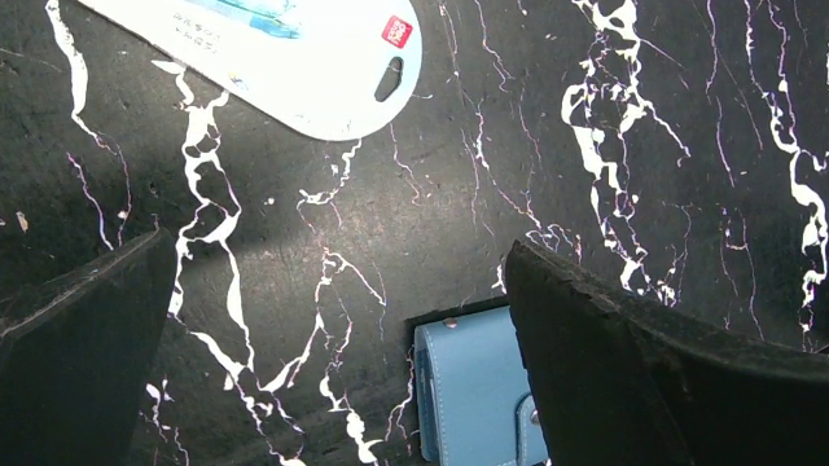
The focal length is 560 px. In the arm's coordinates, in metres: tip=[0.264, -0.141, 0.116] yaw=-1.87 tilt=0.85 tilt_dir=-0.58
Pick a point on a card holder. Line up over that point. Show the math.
Card holder: pixel (482, 439)
Going straight down, the gripper lands at: (267, 203)
Offset right in the picture ≈ 0.099 m
Offset up in the picture ≈ -0.115 m
Picture right, in the arm's axes = (cos(yaw), sin(yaw)) = (cos(-1.87), sin(-1.87)) = (-0.295, -0.956)
Picture up, in the arm's axes = (-sin(yaw), cos(yaw)) = (0.956, -0.295)
Move = offset right · picture right + offset up · picture up = 0.099 · (-0.295, -0.956) + (-0.115) · (0.956, -0.295) = (-0.139, -0.061) m
Target = tip + move = (0.264, -0.141) + (-0.139, -0.061) = (0.125, -0.202) m
Length of the move = √((-0.139)² + (-0.061)²) = 0.152 m
Lined up before the move (within 0.02 m)? 0.152 ≥ 0.02, so no
